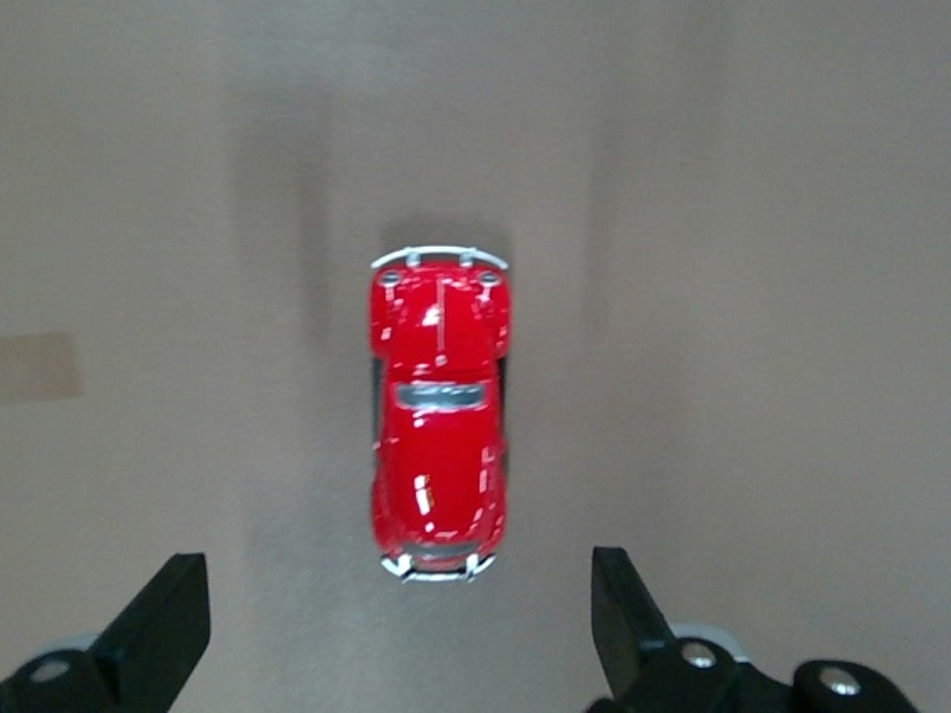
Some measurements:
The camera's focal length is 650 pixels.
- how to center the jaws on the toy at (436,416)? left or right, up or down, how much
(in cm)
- 0.8 cm to the right; 3.0 cm up.
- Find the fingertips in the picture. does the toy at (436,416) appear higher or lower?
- Higher.
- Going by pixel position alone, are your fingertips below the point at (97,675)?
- No.
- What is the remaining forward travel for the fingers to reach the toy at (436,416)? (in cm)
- About 3.3 cm.
